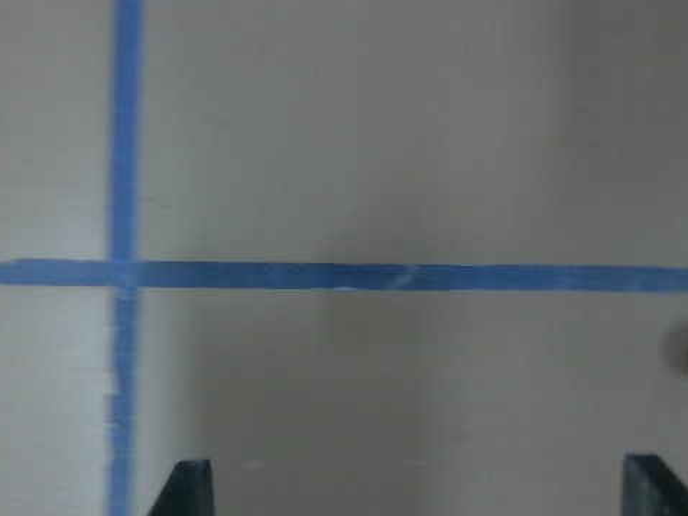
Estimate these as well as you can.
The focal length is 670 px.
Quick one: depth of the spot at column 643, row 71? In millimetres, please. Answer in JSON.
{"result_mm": 238}
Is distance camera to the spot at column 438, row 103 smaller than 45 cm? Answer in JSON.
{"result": true}
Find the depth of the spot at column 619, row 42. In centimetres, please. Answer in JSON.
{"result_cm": 23.6}
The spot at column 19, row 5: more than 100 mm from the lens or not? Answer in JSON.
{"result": true}
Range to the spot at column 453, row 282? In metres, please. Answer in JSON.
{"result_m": 0.251}
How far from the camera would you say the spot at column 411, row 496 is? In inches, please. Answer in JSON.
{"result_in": 10.5}
